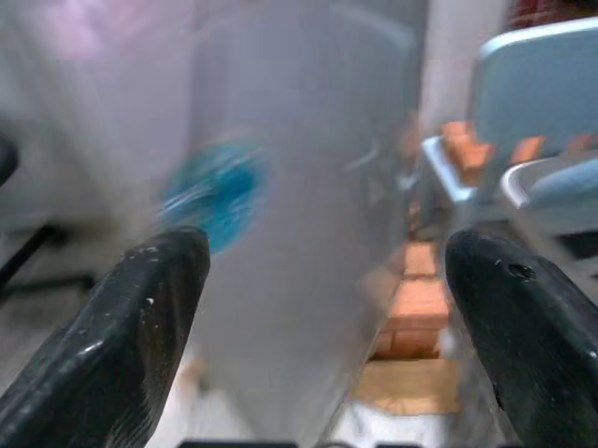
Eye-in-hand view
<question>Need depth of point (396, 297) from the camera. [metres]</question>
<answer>0.79</answer>
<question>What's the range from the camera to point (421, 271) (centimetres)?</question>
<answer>81</answer>
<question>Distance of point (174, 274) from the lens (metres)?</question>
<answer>0.07</answer>
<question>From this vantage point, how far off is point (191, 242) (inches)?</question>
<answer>3</answer>
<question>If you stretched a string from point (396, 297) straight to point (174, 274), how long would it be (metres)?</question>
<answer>0.76</answer>
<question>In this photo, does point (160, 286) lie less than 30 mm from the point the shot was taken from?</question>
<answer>no</answer>
